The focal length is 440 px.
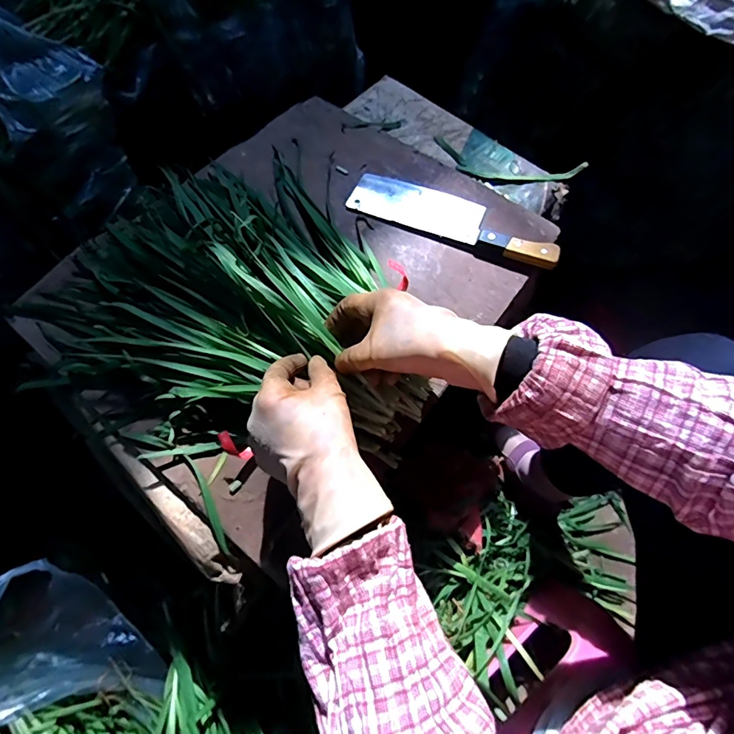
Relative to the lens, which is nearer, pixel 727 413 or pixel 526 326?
pixel 727 413

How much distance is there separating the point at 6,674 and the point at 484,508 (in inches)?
25.07

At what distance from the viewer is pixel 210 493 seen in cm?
44.4

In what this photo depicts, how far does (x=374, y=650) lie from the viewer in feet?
0.91

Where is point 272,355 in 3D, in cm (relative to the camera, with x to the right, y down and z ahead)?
(-9.4, -1.3, 43.0)

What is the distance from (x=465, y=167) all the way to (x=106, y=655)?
78.5cm

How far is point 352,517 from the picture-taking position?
318 mm

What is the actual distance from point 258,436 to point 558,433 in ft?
0.76

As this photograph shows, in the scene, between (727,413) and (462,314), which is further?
(462,314)

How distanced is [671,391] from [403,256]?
12.77 inches

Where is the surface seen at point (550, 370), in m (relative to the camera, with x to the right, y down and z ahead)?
(0.128, 0.001, 0.312)

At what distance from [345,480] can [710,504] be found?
247 millimetres

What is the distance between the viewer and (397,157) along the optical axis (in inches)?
23.35

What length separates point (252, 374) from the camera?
1.415 ft

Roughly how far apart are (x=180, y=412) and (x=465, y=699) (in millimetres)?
341

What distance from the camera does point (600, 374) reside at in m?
0.32

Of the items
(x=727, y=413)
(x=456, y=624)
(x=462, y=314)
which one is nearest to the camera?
(x=727, y=413)

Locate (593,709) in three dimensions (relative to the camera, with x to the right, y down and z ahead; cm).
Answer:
(19.2, 29.0, 40.0)

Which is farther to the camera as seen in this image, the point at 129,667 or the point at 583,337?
the point at 129,667

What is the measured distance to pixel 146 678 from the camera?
56.1 centimetres

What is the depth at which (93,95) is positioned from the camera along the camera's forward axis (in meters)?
0.56

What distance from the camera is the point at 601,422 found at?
31.9 centimetres

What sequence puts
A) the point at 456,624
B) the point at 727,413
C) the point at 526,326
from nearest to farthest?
1. the point at 727,413
2. the point at 526,326
3. the point at 456,624
